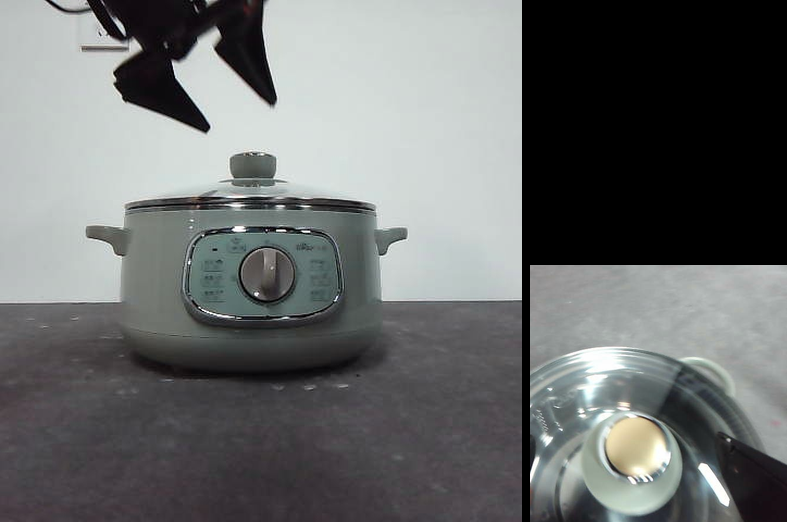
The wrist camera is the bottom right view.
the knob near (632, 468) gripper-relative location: 0.4 cm to the right; 3.2 cm down; 2.2 cm forward.
